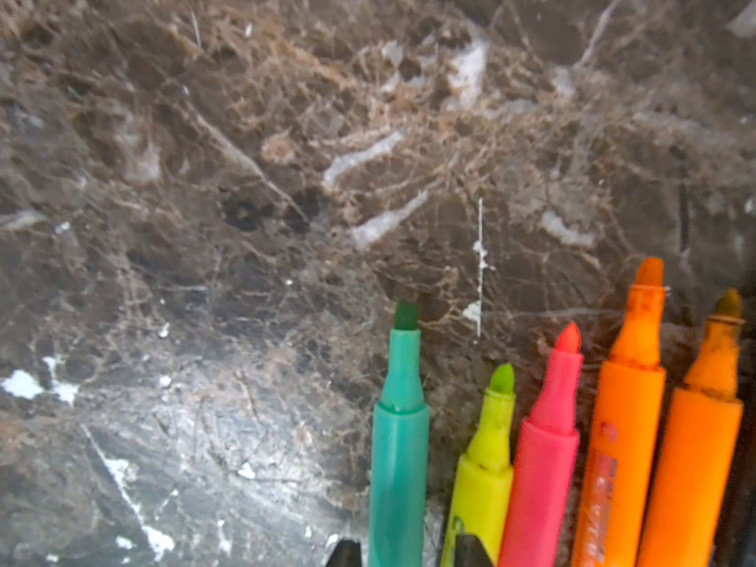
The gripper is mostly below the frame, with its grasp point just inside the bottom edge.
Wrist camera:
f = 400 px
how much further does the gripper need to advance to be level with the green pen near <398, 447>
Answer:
That'd be 15 millimetres.
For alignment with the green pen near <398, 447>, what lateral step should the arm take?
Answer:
About 3 millimetres to the left.
